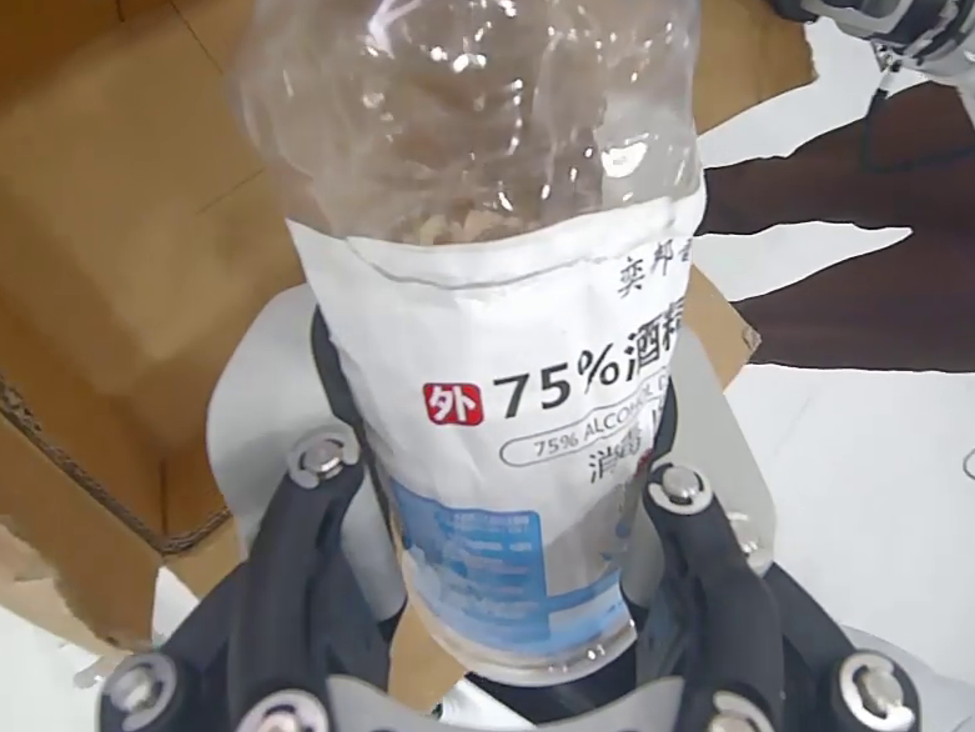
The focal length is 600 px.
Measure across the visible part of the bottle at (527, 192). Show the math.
True size ~ 5.3 cm
Opposite edges: (287, 192), (704, 192)
Size in the image = 704 - 287 = 417 px
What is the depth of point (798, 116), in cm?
167.8
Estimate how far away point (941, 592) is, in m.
2.297
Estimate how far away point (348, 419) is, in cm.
9.8
